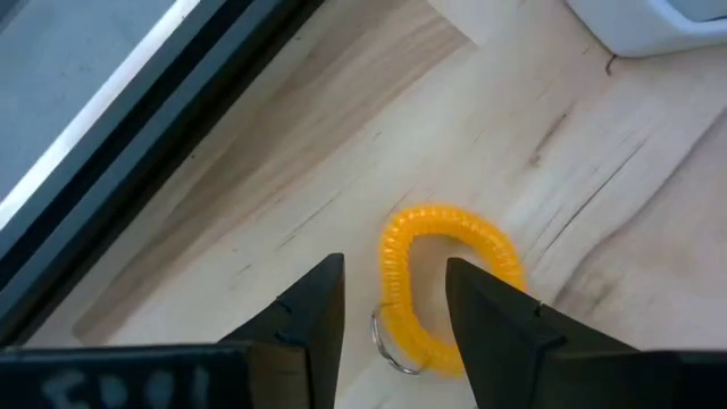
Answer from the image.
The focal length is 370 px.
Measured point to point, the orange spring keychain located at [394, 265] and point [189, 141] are 8.2 cm apart.
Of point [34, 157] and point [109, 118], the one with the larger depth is point [34, 157].
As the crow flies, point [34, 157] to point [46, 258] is 4.9 cm.
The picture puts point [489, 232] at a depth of 11.7 cm.
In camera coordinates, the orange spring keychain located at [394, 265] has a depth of 11.5 cm.
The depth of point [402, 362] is 12.5 cm.
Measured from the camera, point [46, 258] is 11.3 cm away.
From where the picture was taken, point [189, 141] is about 12.6 cm away.
